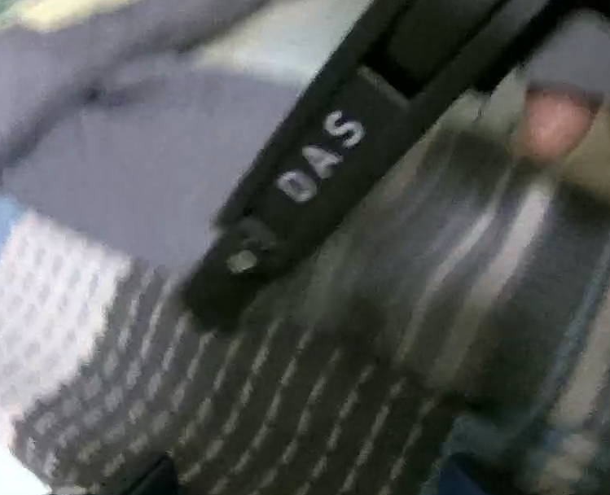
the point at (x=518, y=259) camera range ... 181 mm.
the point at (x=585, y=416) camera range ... 150 mm.
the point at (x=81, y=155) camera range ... 253 mm.
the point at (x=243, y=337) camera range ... 185 mm.
